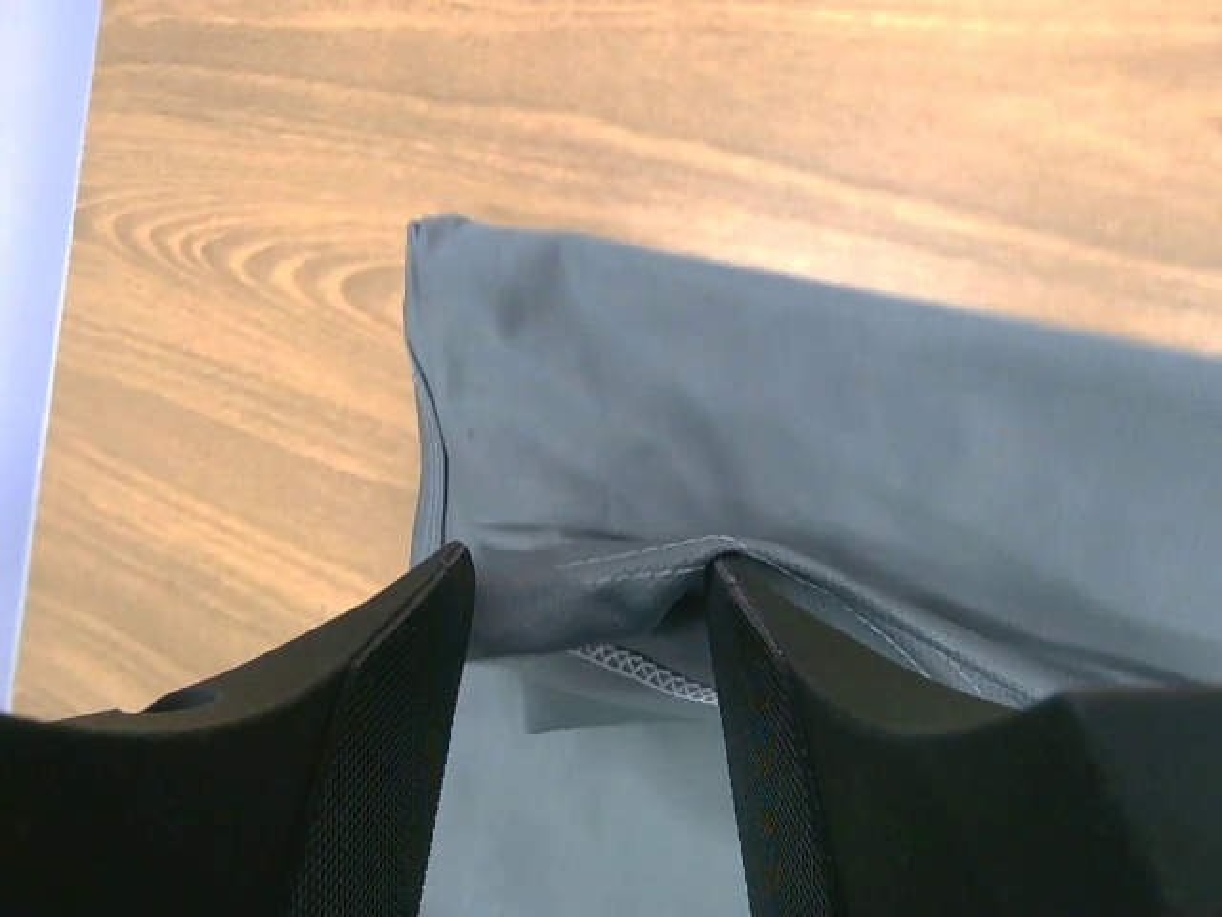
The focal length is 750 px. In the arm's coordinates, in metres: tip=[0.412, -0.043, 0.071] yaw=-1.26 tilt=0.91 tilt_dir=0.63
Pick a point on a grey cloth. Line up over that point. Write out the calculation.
Grey cloth: pixel (638, 415)
Going straight down, the gripper lands at: (635, 543)
Gap right in the image ≈ -0.006 m
Gap up in the image ≈ 0.030 m
Image right, in the arm's axes = (cos(yaw), sin(yaw)) = (cos(-1.26), sin(-1.26)) = (0.306, -0.952)
Image up, in the arm's axes = (-sin(yaw), cos(yaw)) = (0.952, 0.306)
Move = gap right × image right + gap up × image up = -0.006 × (0.306, -0.952) + 0.030 × (0.952, 0.306) = (0.027, 0.015) m
Goal = tip + move = (0.412, -0.043) + (0.027, 0.015) = (0.439, -0.028) m
Length of the move = √(0.027² + 0.015²) = 0.031 m
Lined up before moving (within 0.02 m)? 0.031 ≥ 0.02, so no
